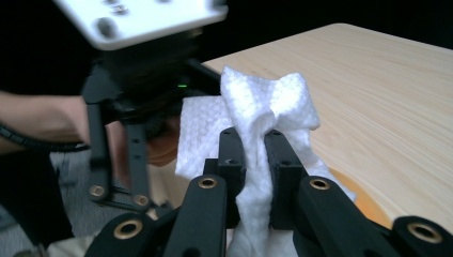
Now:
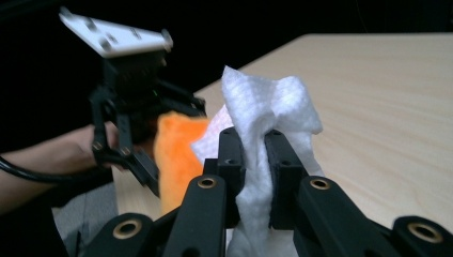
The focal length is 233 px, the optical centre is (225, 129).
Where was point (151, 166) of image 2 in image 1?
moved
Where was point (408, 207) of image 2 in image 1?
hidden
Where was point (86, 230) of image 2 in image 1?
[65, 167]
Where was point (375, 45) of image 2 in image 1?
[416, 53]
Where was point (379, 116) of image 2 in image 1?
[416, 133]
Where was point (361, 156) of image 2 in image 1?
[395, 172]
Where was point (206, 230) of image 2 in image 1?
on the gripper
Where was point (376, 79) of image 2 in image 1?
[415, 92]
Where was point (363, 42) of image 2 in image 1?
[403, 46]
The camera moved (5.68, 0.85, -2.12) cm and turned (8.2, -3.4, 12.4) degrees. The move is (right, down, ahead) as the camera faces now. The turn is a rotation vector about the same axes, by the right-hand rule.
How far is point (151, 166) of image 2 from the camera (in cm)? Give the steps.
Same point in image 1: it moved, so can't triangulate
Depth by eye ≈ 17.7 cm
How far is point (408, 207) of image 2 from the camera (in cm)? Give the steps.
Same point in image 1: hidden, so can't triangulate
Depth by eye ≈ 19.0 cm
